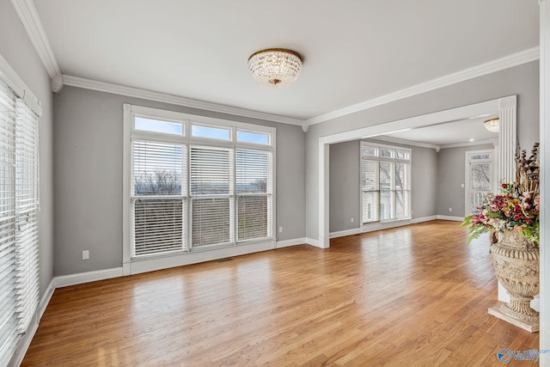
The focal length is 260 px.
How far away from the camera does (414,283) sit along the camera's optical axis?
3561 mm

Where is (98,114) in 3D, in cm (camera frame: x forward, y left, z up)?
(368, 248, 96)

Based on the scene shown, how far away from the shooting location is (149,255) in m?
4.04

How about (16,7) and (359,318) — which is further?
(359,318)

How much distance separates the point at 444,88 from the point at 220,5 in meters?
3.02

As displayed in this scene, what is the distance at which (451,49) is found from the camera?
8.93 feet

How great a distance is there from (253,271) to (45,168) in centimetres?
293

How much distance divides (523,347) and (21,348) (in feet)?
13.2

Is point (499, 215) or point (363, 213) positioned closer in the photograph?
point (499, 215)

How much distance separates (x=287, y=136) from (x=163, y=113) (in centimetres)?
250

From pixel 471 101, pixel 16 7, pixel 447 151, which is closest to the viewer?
pixel 16 7

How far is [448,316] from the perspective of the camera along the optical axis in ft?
8.71

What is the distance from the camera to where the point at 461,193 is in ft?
29.7

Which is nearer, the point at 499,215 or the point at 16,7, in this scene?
the point at 16,7

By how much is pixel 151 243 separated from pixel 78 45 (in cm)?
272

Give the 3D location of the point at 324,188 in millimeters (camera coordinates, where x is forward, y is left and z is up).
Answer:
(5438, -1024, -107)

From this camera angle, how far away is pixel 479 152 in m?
8.62

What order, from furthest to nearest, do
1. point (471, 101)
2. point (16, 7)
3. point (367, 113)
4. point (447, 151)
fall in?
point (447, 151) > point (367, 113) > point (471, 101) > point (16, 7)

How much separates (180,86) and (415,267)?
4.57 meters

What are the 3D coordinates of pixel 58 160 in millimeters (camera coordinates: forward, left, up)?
(3404, 2816, 301)

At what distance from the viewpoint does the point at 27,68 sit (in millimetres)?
2279

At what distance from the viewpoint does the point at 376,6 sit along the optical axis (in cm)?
207

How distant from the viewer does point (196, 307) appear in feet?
9.45
